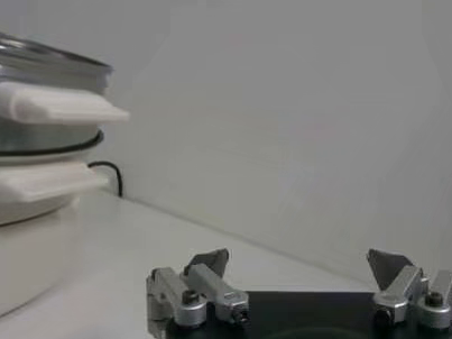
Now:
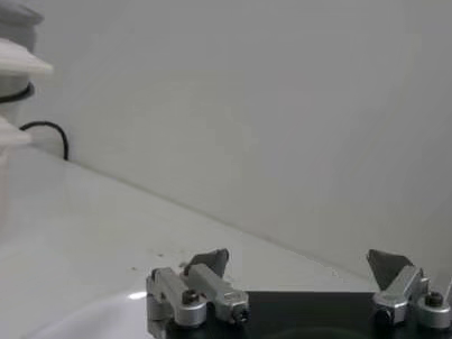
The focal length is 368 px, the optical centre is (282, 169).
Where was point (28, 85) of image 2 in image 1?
[98, 132]
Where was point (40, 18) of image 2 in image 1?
[110, 68]
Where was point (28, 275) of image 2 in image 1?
[101, 315]
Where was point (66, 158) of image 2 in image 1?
[121, 195]
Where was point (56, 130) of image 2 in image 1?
[112, 169]
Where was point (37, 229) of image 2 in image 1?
[104, 268]
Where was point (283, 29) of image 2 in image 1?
[329, 61]
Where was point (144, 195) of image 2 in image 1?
[196, 229]
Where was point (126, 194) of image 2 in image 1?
[180, 229]
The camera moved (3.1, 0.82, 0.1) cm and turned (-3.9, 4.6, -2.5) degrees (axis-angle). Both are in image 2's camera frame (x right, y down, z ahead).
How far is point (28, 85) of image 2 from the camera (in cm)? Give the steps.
In image 1: (98, 132)
Lens distortion: small
Corrected for the turn = (98, 132) rotated by (3.9, -4.6, 2.5) degrees = (60, 95)
Disparity in x = 60 - 28 = 32 px
Pixels from centre = 60 - 282 = -222 px
Depth = (focal length × move right - pixels from centre × move ahead) / disparity = (368 × 3.1 - (-222) × 0.1) / 32 = (1140.8 - (-22.2)) / 32 = 1163 / 32 = 36.3 cm
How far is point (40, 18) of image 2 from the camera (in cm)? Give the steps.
In image 1: (110, 68)
Lens distortion: small
Corrected for the turn = (110, 68) rotated by (3.9, -4.6, 2.5) degrees = (74, 27)
Disparity in x = 74 - 40 = 34 px
Pixels from centre = 74 - 282 = -208 px
Depth = (focal length × move right - pixels from centre × move ahead) / disparity = (368 × 3.1 - (-208) × 0.1) / 34 = (1140.8 - (-20.8)) / 34 = 1161.6 / 34 = 34.2 cm
